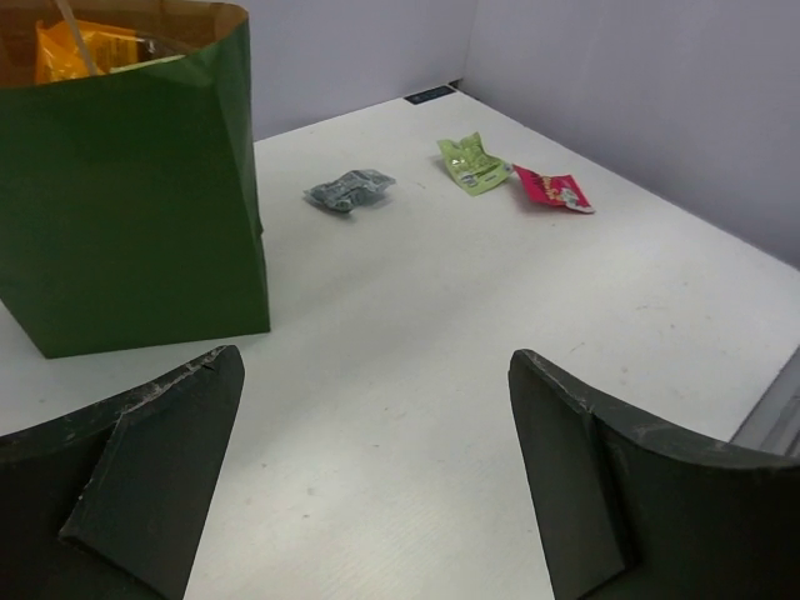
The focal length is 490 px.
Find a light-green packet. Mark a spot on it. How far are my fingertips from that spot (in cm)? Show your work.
Where the fingertips would meet: at (372, 360), depth ≈ 14.9 cm
Light-green packet: at (479, 171), depth ≈ 71.4 cm
Forward = object depth - fingertip depth = 71.4 - 14.9 = 56.5 cm
Right of the fingertips ≈ 13.5 cm
Down from the fingertips ≈ -21.0 cm
Distance = sqrt(forward^2 + right^2 + down^2) = sqrt(56.5^2 + 13.5^2 + (-21.0)^2) = 61.8 cm
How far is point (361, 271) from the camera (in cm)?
56.8
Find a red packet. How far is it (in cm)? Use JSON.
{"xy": [559, 190], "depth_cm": 69.1}
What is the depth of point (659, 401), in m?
0.47
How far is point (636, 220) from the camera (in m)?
0.68
